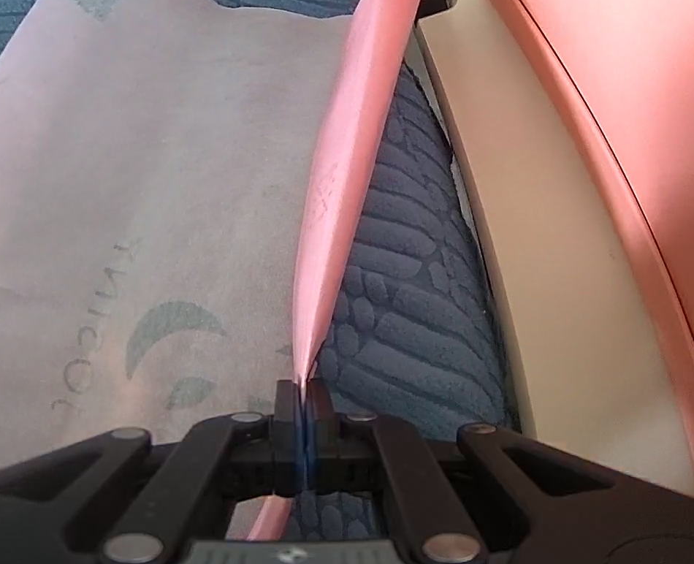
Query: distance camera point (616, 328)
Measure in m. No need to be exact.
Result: 0.20 meters
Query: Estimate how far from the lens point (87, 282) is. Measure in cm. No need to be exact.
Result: 22 centimeters
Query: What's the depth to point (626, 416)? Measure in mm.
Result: 184 millimeters
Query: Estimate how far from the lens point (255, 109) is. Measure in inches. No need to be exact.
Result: 10 inches
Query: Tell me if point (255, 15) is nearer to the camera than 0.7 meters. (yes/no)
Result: yes
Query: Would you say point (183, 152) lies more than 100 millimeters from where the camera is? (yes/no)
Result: yes
